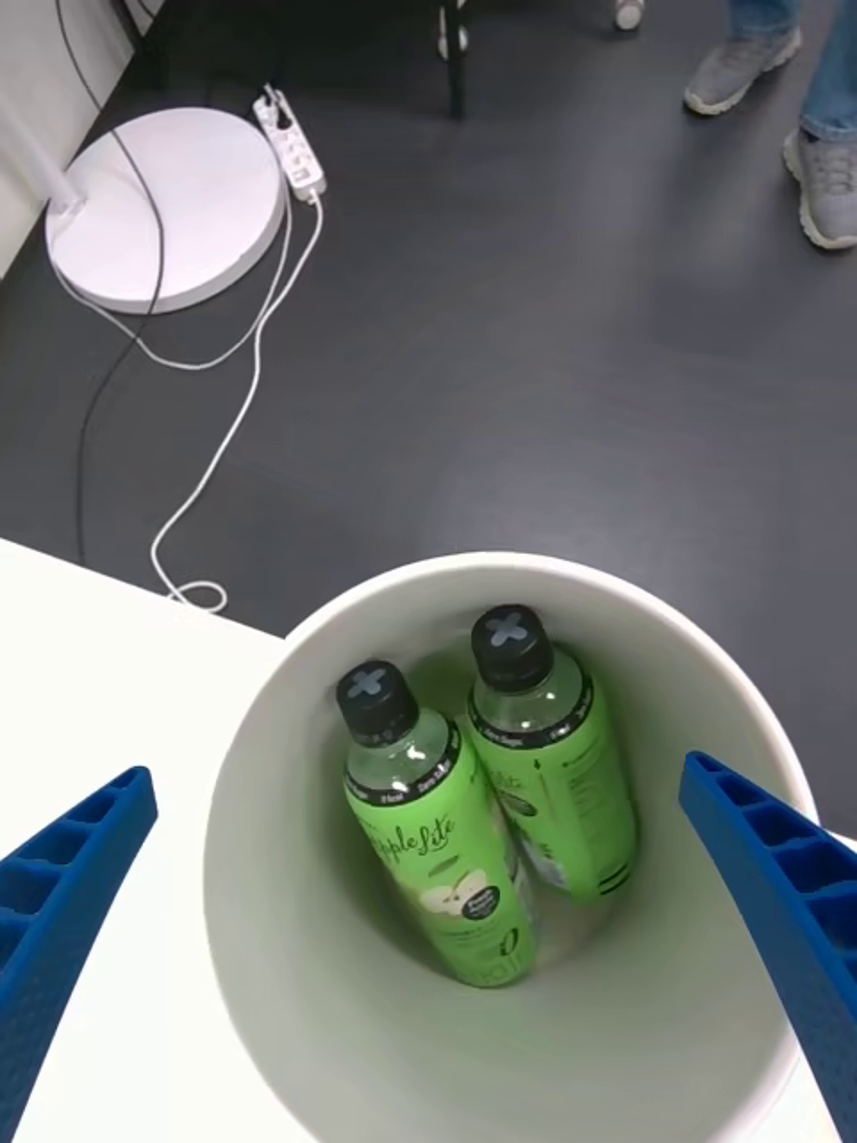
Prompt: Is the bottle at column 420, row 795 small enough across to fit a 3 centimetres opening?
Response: No.

